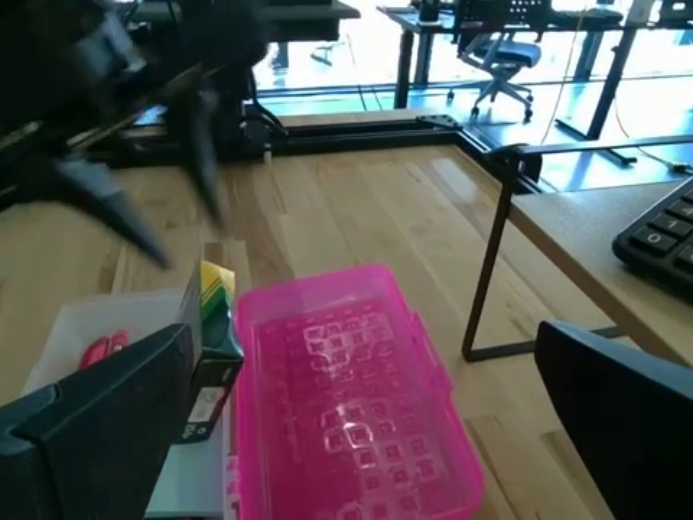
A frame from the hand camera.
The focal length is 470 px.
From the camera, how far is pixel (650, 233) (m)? About 0.242 m from the camera.
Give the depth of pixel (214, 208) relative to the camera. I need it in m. The depth is 0.276 m.
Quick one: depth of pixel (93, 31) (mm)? About 208 mm.
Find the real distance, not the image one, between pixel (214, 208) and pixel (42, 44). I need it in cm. My estimate is 11.5 cm.
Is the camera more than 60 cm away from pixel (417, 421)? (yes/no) no
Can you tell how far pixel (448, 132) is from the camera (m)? Maybe 0.772 m.
